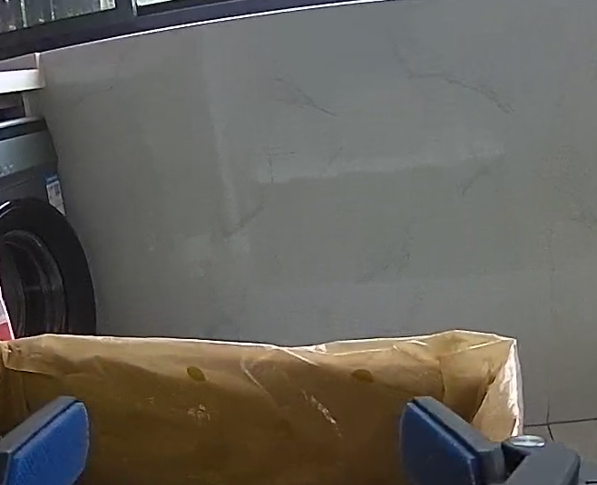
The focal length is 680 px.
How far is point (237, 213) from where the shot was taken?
57.85 inches

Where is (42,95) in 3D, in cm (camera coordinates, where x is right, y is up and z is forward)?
(-58.8, 34.2, 146.2)

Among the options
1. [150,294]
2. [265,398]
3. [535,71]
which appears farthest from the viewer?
[150,294]

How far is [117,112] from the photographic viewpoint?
4.777ft

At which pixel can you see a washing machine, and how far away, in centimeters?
(35, 243), 130.6 centimeters

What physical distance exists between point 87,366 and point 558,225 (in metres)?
1.220

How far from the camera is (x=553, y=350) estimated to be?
4.739 feet

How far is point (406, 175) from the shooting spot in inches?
54.73

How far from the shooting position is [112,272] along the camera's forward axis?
155.7 centimetres

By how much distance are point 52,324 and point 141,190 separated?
1.179 ft

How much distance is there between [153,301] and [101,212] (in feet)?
0.794

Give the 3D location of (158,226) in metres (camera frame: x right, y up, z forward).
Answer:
(-0.316, 0.037, 1.507)

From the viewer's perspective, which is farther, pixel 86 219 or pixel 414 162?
pixel 86 219

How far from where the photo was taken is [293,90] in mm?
1382

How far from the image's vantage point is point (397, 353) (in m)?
0.301

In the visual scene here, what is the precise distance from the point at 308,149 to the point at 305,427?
3.715ft

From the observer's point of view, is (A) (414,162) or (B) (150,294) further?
(B) (150,294)

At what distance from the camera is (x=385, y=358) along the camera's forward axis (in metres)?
0.302
